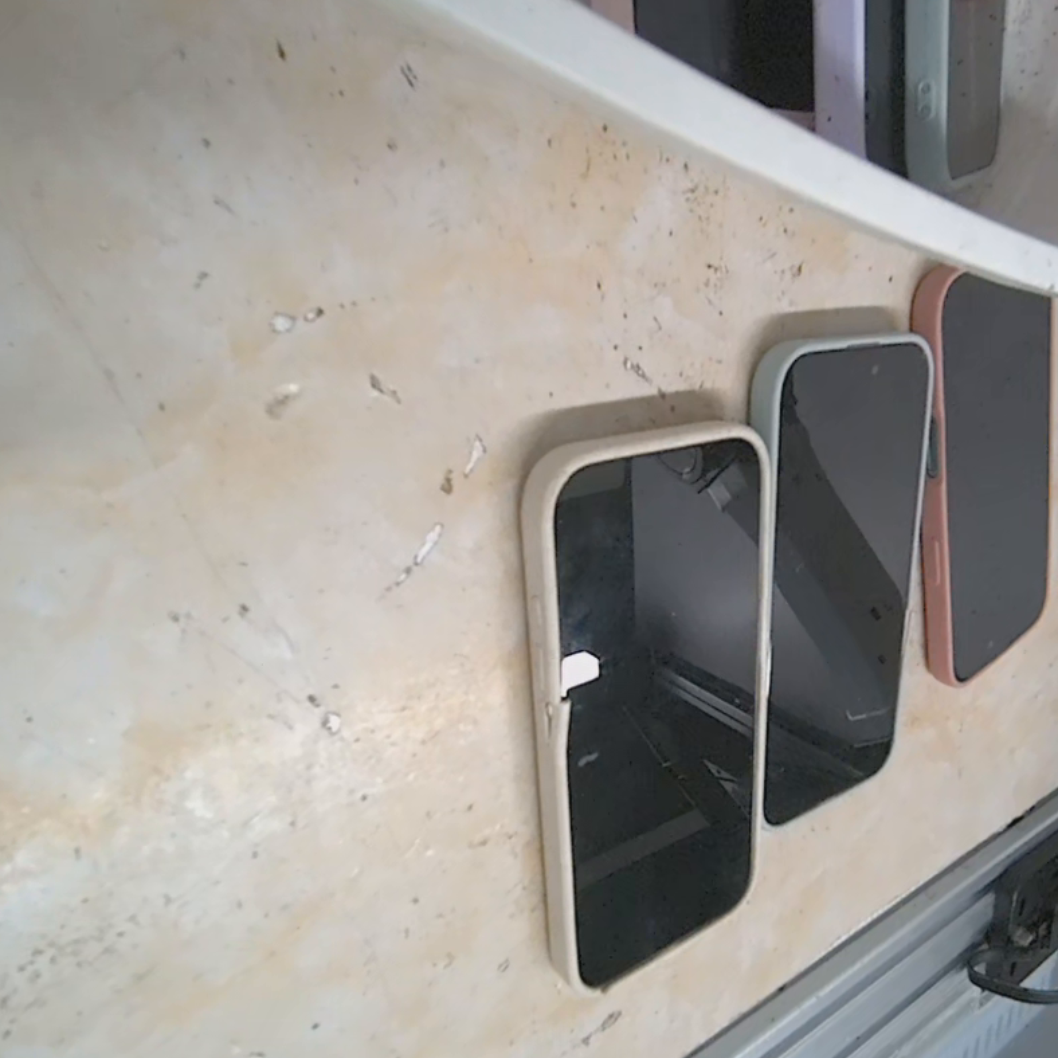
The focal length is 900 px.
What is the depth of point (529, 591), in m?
0.219
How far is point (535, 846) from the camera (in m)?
0.246
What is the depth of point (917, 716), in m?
0.360
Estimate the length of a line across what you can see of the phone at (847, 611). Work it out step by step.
True size ~ 14.6 cm
Opposite edges: (840, 339), (853, 786)
Size in the image = sqrt((853 - 840)**2 + (786 - 339)**2) = 447 px
